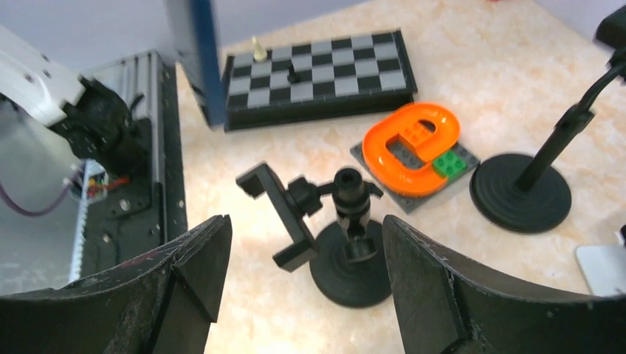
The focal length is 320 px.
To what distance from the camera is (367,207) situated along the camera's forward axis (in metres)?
0.237

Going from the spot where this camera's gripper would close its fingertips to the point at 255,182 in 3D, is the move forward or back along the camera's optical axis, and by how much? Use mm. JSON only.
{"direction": "forward", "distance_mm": 74}

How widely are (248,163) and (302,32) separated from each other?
33.0cm

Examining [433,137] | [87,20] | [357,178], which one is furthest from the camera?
[87,20]

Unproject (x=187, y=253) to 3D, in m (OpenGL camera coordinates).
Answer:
(-0.039, -0.023, -0.099)

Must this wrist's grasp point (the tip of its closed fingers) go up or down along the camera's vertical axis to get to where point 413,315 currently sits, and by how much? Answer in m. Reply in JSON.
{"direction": "down", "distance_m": 0.024}

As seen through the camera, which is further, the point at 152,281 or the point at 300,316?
the point at 300,316

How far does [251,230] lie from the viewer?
0.438 m

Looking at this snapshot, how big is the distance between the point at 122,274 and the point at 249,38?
2.265ft

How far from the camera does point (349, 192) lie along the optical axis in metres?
0.210

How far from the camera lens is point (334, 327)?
0.358 m

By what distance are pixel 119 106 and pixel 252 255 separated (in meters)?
0.278

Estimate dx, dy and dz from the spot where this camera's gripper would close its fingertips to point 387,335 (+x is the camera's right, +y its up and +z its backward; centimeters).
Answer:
(8.4, -15.0, -19.7)

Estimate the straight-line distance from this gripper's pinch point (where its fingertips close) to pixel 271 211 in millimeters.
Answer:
306

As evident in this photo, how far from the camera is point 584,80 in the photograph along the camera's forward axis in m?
0.486

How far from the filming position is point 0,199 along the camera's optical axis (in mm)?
532

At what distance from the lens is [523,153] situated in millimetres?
437

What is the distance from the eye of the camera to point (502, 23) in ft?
1.910

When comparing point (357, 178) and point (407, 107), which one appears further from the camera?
point (407, 107)

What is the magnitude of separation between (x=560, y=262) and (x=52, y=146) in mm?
814

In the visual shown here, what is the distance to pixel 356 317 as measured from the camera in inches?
14.19

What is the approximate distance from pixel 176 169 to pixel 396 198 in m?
0.353

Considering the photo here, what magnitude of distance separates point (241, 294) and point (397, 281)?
31.4cm

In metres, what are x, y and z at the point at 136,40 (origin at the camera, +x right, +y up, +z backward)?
(-0.374, 0.295, -0.669)

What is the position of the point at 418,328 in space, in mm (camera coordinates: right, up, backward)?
(33, -47, -101)

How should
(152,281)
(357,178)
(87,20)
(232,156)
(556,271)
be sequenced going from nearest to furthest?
(152,281)
(357,178)
(556,271)
(232,156)
(87,20)

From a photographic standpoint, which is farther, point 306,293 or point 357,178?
point 306,293
